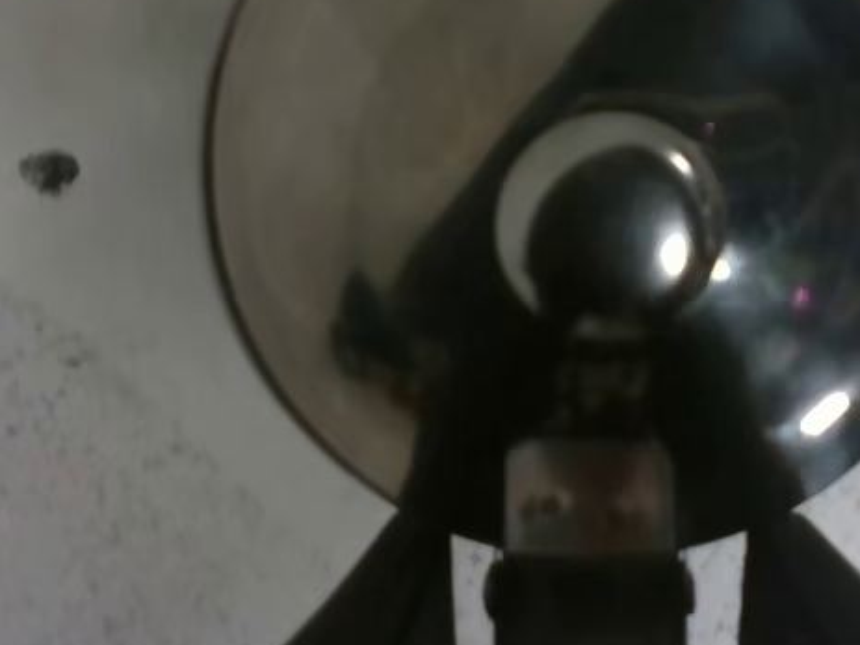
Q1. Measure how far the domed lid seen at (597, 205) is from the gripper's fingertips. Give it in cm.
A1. 4.5

